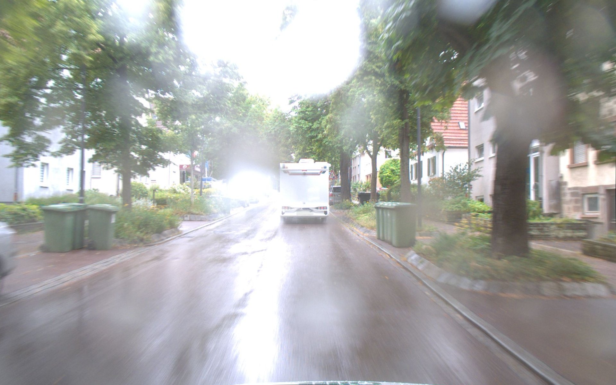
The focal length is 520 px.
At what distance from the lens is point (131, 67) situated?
16.8 metres

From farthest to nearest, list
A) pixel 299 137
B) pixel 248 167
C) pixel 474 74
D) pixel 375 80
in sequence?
pixel 248 167 > pixel 299 137 > pixel 375 80 > pixel 474 74

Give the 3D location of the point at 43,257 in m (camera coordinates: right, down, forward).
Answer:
(-5.83, 1.40, 11.21)

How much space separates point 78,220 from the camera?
12553 mm

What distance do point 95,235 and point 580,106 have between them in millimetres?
10821

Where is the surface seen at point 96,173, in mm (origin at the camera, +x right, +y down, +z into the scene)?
(-15572, -1100, 37302)

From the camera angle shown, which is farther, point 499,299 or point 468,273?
point 468,273

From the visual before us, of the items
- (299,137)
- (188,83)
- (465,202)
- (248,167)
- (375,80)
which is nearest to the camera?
(375,80)

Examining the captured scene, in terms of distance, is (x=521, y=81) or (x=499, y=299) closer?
(x=499, y=299)

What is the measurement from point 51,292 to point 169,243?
7504mm

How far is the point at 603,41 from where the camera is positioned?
303 inches

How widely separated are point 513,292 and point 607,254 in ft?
16.6

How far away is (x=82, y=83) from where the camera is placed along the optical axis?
16329 millimetres

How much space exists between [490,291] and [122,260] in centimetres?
762

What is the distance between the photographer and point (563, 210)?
19766mm

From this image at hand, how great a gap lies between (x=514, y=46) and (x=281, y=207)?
636 inches

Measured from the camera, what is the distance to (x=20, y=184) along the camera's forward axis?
2394 cm

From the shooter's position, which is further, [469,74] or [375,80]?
[375,80]

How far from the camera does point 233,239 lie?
51.2ft

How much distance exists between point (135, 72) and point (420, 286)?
12.7 m

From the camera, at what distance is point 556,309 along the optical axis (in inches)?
257

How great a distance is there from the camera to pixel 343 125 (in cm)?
2628

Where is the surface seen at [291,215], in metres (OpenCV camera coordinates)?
(-0.95, 1.10, 22.65)
